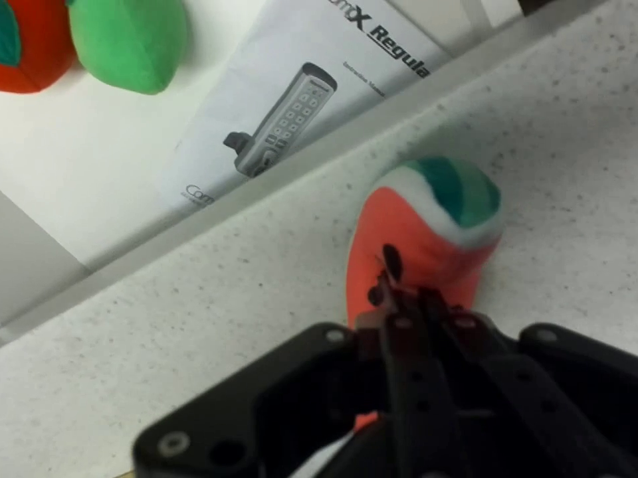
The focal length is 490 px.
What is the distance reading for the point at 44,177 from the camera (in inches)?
15.26

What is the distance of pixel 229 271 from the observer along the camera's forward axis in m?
0.22

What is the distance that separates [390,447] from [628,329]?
184 mm

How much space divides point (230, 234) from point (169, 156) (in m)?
0.18

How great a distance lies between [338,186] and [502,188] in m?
0.06

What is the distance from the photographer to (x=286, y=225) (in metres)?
0.20

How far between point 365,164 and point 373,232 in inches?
1.22

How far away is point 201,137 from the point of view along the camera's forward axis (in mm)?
351

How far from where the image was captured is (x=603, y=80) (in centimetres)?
15.9

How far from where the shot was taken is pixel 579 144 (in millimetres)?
171

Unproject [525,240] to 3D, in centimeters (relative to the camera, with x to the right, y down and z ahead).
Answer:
(8.2, 0.1, 19.6)

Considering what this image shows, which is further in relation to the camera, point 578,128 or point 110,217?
point 110,217

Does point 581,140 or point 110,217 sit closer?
point 581,140

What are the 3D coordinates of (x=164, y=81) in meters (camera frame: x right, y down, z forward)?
(-0.090, -0.092, 0.282)

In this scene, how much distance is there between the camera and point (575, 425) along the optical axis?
0.273 ft

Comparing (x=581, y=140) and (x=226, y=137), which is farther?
(x=226, y=137)

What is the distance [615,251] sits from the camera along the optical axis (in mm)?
196

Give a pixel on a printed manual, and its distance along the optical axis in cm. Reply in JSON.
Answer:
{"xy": [278, 99], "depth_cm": 33.1}
